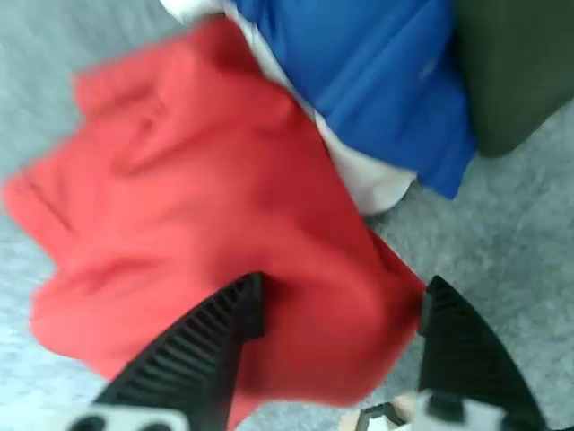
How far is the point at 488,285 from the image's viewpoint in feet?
0.676

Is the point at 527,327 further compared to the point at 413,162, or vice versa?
the point at 527,327

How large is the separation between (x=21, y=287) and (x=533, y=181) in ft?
0.858

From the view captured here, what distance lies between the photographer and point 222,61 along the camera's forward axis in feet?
0.510

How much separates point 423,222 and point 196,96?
12.0cm

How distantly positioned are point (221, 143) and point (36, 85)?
0.326 feet

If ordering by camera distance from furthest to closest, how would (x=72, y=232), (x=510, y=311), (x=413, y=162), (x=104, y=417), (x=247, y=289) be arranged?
(x=510, y=311) → (x=72, y=232) → (x=413, y=162) → (x=247, y=289) → (x=104, y=417)

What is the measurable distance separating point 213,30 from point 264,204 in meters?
0.074

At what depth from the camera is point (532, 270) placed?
0.664ft

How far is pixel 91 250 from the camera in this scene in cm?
16.0

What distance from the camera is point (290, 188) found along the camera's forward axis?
14.2 cm

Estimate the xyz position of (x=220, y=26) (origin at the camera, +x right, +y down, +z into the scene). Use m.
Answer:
(-0.026, -0.074, 0.159)

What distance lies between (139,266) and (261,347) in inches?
2.17

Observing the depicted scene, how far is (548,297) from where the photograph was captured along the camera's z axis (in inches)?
8.15

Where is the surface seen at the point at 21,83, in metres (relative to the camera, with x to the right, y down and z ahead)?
(-0.119, -0.060, 0.183)

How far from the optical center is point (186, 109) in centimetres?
15.5

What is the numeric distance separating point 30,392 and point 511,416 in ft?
0.856

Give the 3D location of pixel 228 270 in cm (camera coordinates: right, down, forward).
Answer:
(-2.1, 2.0, 14.5)

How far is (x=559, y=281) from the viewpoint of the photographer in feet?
0.669

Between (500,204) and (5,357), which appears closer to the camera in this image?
(500,204)

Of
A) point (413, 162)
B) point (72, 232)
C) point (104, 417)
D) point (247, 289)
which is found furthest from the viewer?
point (72, 232)

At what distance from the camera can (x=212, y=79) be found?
15.3cm

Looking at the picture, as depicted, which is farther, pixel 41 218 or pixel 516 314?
pixel 516 314
